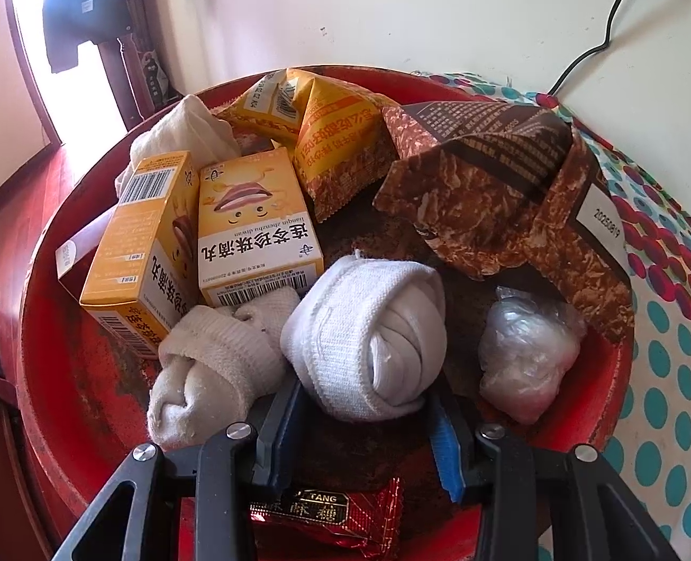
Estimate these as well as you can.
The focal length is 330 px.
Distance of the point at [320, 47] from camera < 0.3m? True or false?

False

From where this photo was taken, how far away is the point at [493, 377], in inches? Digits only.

4.1

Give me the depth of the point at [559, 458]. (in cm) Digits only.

6.1

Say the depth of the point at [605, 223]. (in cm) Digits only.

7.9

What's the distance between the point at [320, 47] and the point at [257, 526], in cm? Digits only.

71.0

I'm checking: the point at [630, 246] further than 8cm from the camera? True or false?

True

